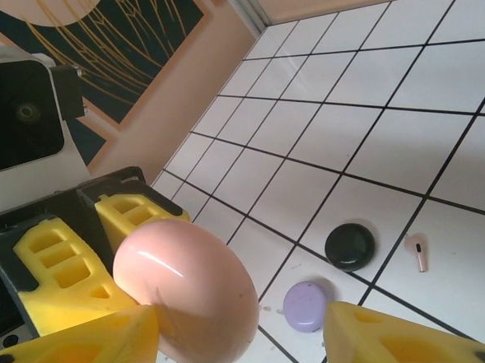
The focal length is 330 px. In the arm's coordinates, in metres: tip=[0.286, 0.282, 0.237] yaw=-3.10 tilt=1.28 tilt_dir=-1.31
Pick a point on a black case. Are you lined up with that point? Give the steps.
Black case: pixel (350, 246)
Going straight down, the gripper lands at: (241, 320)
Offset right in the image ≈ -0.015 m (measured in the arm's xy plane; from this camera angle, the point appears right of the landing spot)
Offset up in the image ≈ 0.143 m
Image right, in the arm's axes = (cos(yaw), sin(yaw)) = (cos(-3.10), sin(-3.10)) = (-0.999, -0.042)
Image up, in the arm's axes = (-sin(yaw), cos(yaw)) = (0.042, -0.999)
Move = offset right · image right + offset up · image up = -0.015 · (-0.999, -0.042) + 0.143 · (0.042, -0.999) = (0.021, -0.142) m
Goal = tip + move = (0.286, 0.282) + (0.021, -0.142) = (0.307, 0.140) m
Length of the move = √(0.021² + (-0.142)²) = 0.144 m
Lined up (within 0.02 m)? 0.144 ≥ 0.02, so no
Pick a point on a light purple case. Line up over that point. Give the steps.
Light purple case: pixel (305, 306)
Going straight down, the gripper lands at: (241, 320)
Offset right in the image ≈ -0.072 m (measured in the arm's xy plane; from this camera angle, the point appears right of the landing spot)
Offset up in the image ≈ 0.098 m
Image right, in the arm's axes = (cos(yaw), sin(yaw)) = (cos(-3.10), sin(-3.10)) = (-0.999, -0.042)
Image up, in the arm's axes = (-sin(yaw), cos(yaw)) = (0.042, -0.999)
Move = offset right · image right + offset up · image up = -0.072 · (-0.999, -0.042) + 0.098 · (0.042, -0.999) = (0.076, -0.095) m
Goal = tip + move = (0.286, 0.282) + (0.076, -0.095) = (0.362, 0.187) m
Length of the move = √(0.076² + (-0.095)²) = 0.122 m
Lined up already (within 0.02 m)? 0.122 ≥ 0.02, so no
